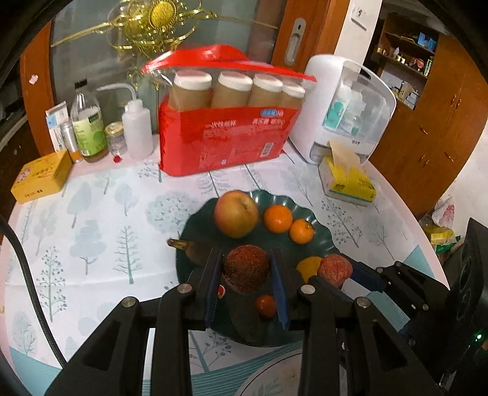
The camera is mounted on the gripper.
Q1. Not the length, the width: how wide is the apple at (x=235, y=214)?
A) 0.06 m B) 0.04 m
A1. A

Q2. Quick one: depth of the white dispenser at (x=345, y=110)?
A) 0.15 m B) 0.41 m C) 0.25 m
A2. B

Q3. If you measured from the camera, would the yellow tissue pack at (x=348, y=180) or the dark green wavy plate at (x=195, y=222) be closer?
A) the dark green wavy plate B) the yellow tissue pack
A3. A

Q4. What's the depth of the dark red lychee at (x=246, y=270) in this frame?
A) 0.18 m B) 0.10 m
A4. B

